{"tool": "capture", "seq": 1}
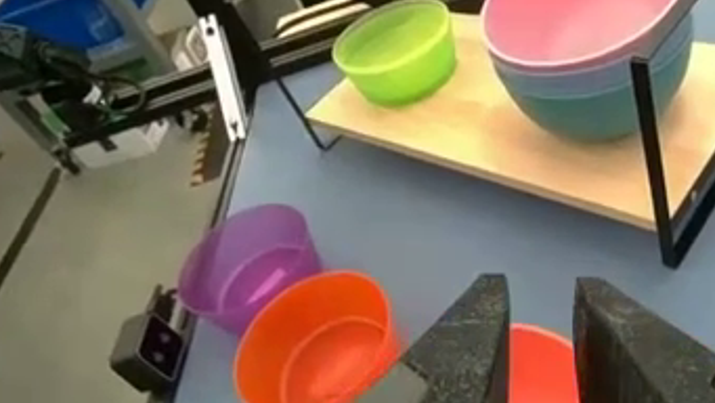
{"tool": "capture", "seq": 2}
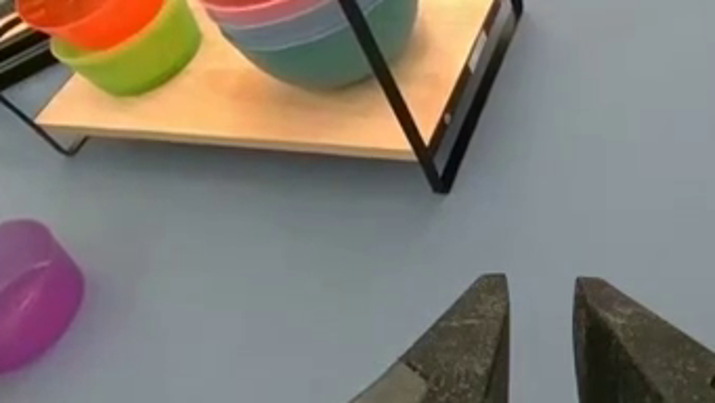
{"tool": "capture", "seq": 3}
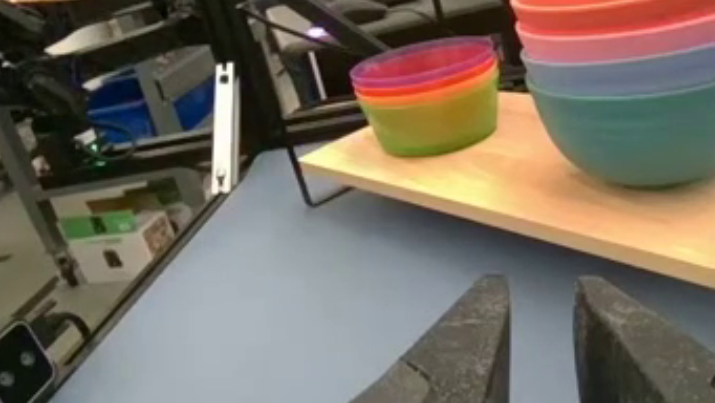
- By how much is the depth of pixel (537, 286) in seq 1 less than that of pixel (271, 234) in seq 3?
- 0.107 m
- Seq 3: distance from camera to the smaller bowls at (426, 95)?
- ~0.511 m
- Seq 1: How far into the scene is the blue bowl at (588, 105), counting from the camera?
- ~0.430 m
